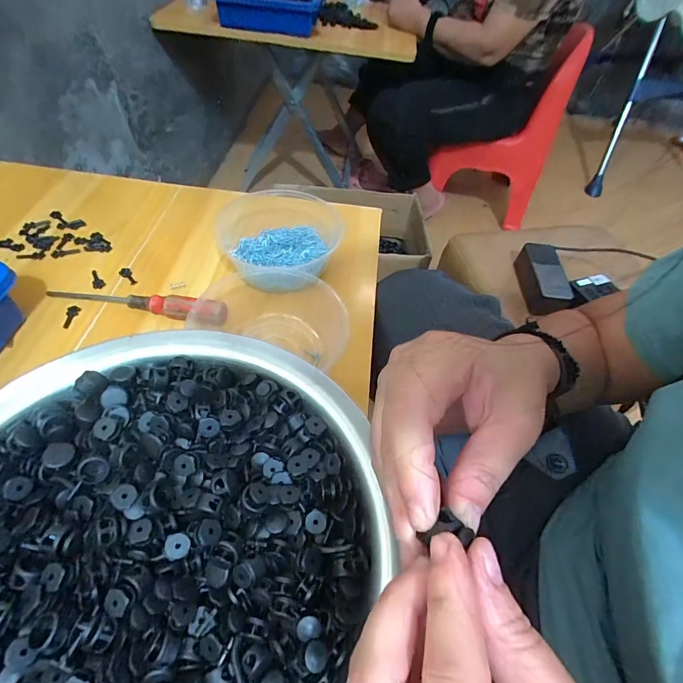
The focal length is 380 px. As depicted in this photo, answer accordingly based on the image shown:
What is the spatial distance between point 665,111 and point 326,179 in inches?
61.49

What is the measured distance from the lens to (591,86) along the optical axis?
5.997 ft

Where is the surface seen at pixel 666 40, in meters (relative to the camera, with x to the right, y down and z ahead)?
(1.258, -1.165, 1.472)

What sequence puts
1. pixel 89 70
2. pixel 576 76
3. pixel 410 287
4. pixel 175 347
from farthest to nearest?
pixel 576 76 → pixel 89 70 → pixel 410 287 → pixel 175 347

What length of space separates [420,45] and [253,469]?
3.763 ft

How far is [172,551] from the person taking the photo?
0.686ft

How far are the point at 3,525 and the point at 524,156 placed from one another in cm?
158.0

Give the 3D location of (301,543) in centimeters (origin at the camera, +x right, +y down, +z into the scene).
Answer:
(-2.3, 12.0, 22.6)

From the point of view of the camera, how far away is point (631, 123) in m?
1.75

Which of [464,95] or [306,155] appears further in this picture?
[306,155]

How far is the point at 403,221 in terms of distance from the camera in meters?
1.19

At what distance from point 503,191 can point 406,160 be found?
38.2cm

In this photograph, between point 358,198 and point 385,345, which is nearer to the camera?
point 385,345

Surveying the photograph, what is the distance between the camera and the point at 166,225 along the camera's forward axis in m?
0.49

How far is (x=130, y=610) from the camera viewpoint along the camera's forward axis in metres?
0.20

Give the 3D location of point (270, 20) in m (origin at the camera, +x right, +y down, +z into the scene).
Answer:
(-0.165, -0.747, 0.883)

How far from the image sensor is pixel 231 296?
0.45m

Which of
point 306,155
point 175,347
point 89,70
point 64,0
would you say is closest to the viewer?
point 175,347

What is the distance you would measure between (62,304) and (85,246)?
9.7 centimetres

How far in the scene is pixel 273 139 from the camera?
147.3 centimetres

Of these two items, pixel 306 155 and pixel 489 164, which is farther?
pixel 306 155

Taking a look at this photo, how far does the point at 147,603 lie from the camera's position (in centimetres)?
20.5

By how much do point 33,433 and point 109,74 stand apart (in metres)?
0.94
